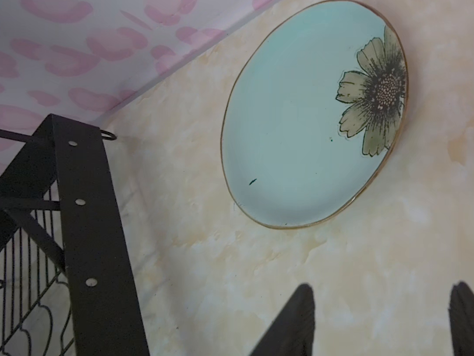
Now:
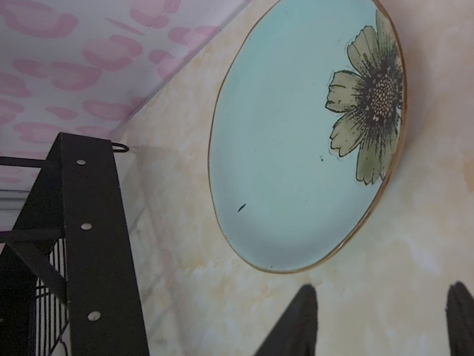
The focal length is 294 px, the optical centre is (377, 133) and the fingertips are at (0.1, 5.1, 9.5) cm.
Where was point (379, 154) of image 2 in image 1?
[383, 133]
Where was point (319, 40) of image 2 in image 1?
[332, 46]
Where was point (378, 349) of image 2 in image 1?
[376, 287]
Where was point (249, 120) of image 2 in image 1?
[262, 109]
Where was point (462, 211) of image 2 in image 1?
[445, 176]
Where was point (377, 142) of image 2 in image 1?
[381, 124]
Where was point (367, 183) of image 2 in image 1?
[372, 155]
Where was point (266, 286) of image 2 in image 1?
[271, 251]
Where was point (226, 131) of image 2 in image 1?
[240, 116]
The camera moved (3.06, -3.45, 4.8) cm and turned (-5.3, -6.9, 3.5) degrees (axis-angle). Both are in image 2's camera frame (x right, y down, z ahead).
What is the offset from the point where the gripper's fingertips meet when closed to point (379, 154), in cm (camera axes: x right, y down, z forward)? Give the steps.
Same point in image 1: (383, 133)
Lens distortion: small
Corrected for the turn = (383, 133) rotated by (5.3, 6.9, -3.5) degrees = (418, 104)
Parallax in y = 104 - 154 = -50 px
Pixels from centre = 104 - 133 = -29 px
Depth = (focal length × move down - pixels from centre × move ahead) / parallax = (294 × (-3.45) - (-29) × 4.8) / (-50) = (-1014.3 - (-139.2)) / (-50) = -875.1 / (-50) = 17.5 cm
Right of the camera = (x - centre x) × depth / focal length = (379 - 377) × 17.5 / 294 = 0.1 cm
Down from the camera = (y - centre y) × depth / focal length = (154 - 133) × 17.5 / 294 = 1.2 cm
From the fingertips = (right, down, depth) - fingertips = (0.1, 1.2, 17.5) - (0.1, 5.1, 9.5) = (0.0, -3.9, 8.0) cm
Would closing now pinch that exact spot? no
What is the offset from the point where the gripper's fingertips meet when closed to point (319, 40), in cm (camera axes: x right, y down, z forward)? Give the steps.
Same point in image 1: (332, 46)
Lens distortion: small
Corrected for the turn = (332, 46) rotated by (5.3, 6.9, -3.5) degrees = (361, 19)
Parallax in x = 361 - 319 = 42 px
Pixels from centre = 361 - 377 = -16 px
Depth = (focal length × move right - pixels from centre × move ahead) / parallax = (294 × 3.06 - (-16) × 4.8) / 42 = (899.64 - (-76.8)) / 42 = 976.44 / 42 = 23.2 cm
Right of the camera ≈ -4.6 cm
Down from the camera ≈ -6.9 cm
From the fingertips = (right, down, depth) - fingertips = (-4.6, -6.9, 23.2) - (0.1, 5.1, 9.5) = (-4.7, -12.0, 13.7) cm
Would closing now pinch that exact spot? no
